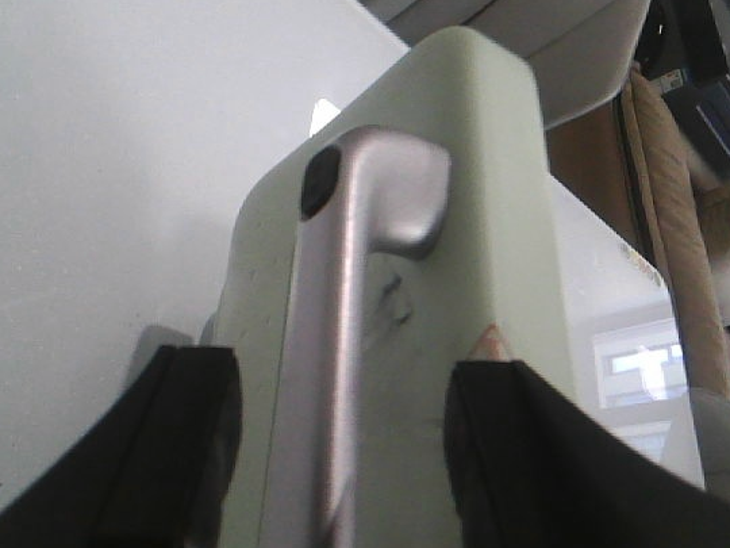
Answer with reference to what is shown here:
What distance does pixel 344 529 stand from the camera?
0.430 ft

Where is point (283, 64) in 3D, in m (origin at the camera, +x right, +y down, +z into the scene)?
(-0.065, -0.166, 0.517)

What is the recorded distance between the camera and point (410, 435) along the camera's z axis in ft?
0.578

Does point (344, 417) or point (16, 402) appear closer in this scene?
point (344, 417)

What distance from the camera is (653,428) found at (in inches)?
34.06

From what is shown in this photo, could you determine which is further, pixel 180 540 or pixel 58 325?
pixel 58 325

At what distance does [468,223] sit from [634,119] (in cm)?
167.5

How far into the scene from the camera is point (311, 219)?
171mm

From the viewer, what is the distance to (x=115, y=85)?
39.3 centimetres

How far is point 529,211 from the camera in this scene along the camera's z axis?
19.7 centimetres

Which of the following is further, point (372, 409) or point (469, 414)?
point (372, 409)

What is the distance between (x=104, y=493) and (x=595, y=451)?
0.193 ft

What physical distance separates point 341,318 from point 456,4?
44.62 inches

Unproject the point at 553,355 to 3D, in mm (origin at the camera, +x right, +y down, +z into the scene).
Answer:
(50, 21, 179)

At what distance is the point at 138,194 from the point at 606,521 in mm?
355

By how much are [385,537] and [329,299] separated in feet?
0.209

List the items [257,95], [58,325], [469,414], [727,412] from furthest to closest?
[727,412], [257,95], [58,325], [469,414]

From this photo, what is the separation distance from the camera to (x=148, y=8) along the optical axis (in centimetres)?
43.1

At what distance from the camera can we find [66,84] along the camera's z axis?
1.212 ft

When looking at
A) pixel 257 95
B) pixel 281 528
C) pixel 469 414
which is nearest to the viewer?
pixel 469 414

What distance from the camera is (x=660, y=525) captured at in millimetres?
72

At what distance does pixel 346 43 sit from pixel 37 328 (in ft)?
1.260

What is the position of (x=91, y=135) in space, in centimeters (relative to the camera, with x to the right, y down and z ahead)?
(-15.5, -7.8, 37.2)
